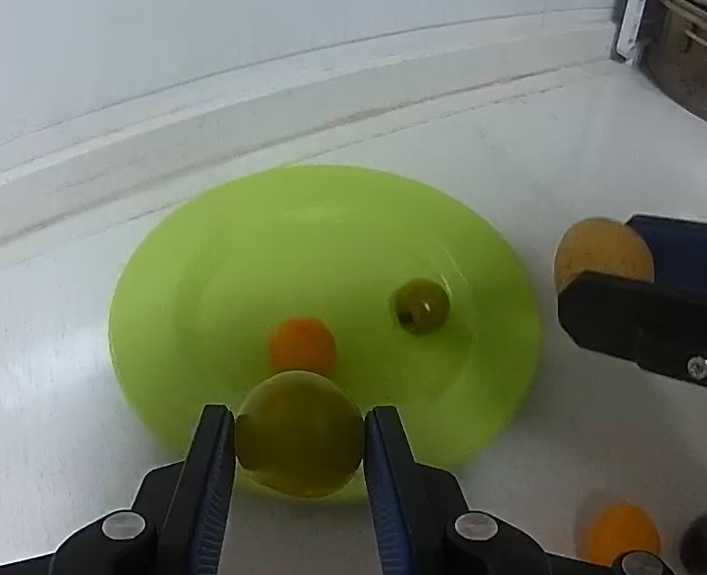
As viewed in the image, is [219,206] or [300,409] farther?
[219,206]

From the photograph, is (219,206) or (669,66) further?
(669,66)

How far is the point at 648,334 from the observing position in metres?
0.105

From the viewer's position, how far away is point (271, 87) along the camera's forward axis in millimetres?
381

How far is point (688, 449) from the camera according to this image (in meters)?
0.244

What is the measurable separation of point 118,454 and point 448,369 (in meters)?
0.161

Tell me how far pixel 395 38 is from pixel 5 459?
0.403m

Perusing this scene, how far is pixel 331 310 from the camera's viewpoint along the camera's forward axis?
0.956ft

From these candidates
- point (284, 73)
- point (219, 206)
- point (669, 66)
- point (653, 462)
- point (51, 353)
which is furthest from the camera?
point (669, 66)

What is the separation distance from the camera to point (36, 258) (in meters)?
0.316

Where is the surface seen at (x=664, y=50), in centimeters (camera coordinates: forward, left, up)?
(50.6, -34.8, 25.4)

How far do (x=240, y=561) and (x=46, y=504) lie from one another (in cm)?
9.3

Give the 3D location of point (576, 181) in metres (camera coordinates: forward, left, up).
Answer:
(0.397, -0.171, 0.079)

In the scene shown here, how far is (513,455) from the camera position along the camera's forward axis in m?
0.243

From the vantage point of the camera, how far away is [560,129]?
0.449 m

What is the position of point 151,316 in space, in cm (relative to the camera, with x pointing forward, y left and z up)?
(26.8, 10.1, -1.5)

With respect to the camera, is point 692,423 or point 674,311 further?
point 692,423

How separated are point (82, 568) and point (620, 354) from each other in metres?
0.111

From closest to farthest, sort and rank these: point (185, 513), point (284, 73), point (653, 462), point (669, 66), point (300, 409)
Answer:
point (185, 513)
point (300, 409)
point (653, 462)
point (284, 73)
point (669, 66)

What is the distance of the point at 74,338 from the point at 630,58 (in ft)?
2.105

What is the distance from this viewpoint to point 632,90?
53.0cm

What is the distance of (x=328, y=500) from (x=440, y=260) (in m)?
0.150

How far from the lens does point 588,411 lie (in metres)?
0.261
